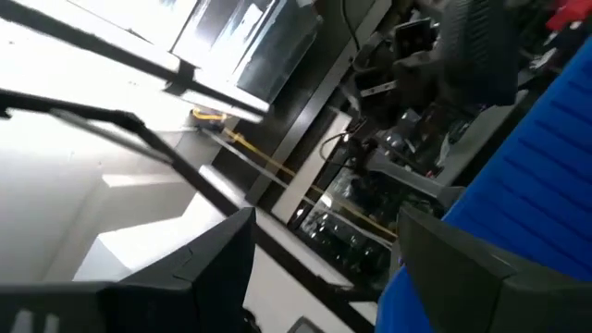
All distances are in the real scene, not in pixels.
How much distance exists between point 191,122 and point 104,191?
1047mm

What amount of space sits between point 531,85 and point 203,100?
218.9 cm

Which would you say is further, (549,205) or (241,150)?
(241,150)

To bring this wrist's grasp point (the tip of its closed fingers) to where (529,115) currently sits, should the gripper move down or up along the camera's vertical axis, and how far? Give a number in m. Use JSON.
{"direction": "up", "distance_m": 0.093}

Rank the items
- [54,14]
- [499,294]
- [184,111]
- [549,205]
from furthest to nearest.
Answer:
[184,111]
[54,14]
[549,205]
[499,294]

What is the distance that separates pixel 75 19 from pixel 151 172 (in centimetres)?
234.6

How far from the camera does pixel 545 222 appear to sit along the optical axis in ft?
1.368

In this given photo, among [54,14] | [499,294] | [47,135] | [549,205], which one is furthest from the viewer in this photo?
[47,135]

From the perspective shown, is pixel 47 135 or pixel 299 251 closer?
pixel 47 135

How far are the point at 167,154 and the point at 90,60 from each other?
0.658 metres

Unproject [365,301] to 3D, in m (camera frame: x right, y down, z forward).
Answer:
(0.156, 0.324, 0.719)

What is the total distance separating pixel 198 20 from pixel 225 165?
203.7 centimetres

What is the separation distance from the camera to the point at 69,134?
2.193m

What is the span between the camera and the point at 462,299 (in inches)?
2.75

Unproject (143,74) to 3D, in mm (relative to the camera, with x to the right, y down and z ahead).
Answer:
(-746, -437, 1410)

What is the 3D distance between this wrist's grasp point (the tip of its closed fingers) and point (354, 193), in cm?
353.5

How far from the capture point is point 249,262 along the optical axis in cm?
9.3

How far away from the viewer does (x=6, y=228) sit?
7.355ft

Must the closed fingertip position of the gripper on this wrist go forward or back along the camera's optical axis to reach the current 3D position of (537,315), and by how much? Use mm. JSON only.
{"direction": "back", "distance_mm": 58}

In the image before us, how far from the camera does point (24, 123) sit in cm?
190.0

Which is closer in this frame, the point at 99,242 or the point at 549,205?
the point at 549,205

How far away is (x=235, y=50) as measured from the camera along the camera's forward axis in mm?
2473

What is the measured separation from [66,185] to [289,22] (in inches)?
96.15

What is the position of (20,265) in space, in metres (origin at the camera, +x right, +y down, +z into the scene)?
(-2.424, 0.858, 2.564)

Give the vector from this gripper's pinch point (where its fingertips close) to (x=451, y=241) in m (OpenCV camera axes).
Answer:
(0.028, 0.001, -0.033)

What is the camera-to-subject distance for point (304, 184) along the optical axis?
3662 millimetres

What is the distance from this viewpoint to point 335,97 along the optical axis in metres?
3.567
